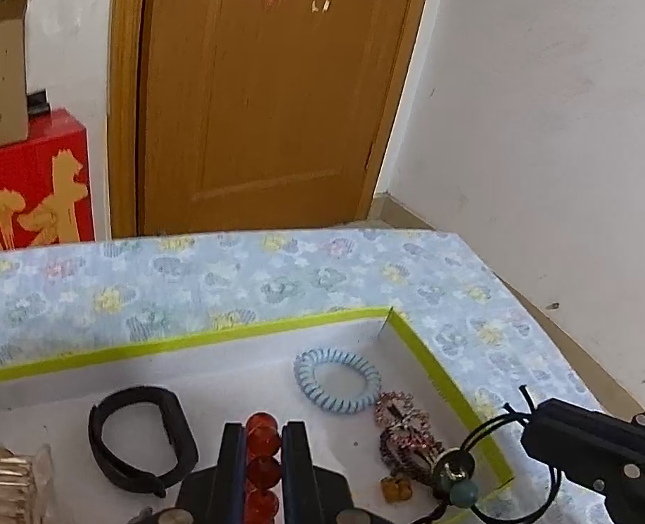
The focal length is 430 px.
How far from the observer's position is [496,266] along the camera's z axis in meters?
1.336

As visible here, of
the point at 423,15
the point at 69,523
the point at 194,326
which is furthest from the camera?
the point at 423,15

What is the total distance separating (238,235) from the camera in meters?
0.393

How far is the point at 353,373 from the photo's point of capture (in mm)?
285

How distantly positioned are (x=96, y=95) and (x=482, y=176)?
1.098 metres

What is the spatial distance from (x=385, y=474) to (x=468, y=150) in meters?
1.260

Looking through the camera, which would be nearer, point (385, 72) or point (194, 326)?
point (194, 326)

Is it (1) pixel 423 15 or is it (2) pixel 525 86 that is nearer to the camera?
(2) pixel 525 86

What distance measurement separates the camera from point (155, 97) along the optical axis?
0.810 meters

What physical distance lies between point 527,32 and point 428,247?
1.002m

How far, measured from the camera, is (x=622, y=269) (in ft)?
3.298

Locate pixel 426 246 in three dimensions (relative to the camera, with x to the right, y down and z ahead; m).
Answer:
(0.114, -0.019, 0.466)

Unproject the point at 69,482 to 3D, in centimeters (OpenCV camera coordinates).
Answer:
(-12.9, 11.1, 17.3)

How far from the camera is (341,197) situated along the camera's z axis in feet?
4.761

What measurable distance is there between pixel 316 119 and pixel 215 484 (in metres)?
1.174

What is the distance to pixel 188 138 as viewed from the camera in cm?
92.4

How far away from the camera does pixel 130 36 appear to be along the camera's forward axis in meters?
0.711

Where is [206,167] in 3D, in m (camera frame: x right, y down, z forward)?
(-0.274, -0.233, 1.007)

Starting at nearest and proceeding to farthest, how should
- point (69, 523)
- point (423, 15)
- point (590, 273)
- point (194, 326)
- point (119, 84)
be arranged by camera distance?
1. point (69, 523)
2. point (194, 326)
3. point (119, 84)
4. point (590, 273)
5. point (423, 15)

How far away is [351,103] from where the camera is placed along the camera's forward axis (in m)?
1.224

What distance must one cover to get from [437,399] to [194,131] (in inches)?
33.29

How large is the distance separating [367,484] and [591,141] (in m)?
1.155

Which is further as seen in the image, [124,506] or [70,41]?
[70,41]
